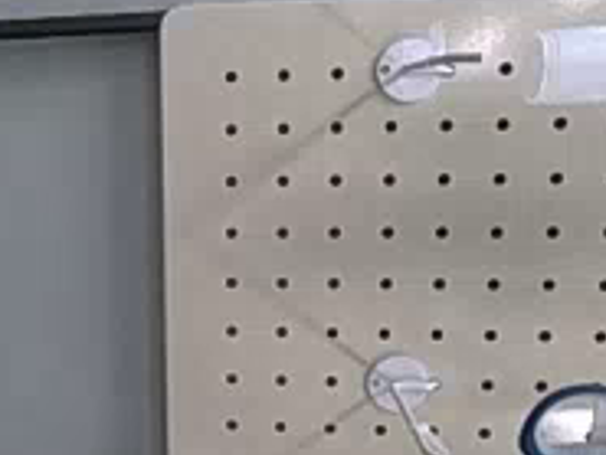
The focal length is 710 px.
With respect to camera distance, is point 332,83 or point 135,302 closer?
point 332,83

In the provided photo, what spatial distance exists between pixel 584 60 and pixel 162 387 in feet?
0.97

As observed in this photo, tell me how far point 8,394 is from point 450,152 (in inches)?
12.41

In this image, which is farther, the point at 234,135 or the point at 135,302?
the point at 135,302

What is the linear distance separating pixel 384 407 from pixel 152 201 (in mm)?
185

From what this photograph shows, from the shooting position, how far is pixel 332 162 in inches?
16.07

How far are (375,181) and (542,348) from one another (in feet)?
0.43

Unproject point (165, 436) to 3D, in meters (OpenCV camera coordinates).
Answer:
(-0.090, 0.139, 0.454)

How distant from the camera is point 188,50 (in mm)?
398

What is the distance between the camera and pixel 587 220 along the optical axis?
0.42 m

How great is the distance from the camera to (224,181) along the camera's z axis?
40.6 centimetres

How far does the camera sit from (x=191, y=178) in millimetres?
405

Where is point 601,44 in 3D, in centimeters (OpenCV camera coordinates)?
(11.1, -7.0, 30.7)

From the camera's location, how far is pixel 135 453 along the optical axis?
45.5 centimetres

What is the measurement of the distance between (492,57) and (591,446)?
201 mm

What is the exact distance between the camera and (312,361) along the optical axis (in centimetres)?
41.9

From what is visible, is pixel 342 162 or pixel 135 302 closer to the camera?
pixel 342 162

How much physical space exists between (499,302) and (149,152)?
8.66 inches

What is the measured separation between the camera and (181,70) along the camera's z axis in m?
0.40

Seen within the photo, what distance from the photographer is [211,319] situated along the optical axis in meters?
0.41

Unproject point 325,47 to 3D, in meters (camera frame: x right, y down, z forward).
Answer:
(0.010, -0.097, 0.402)
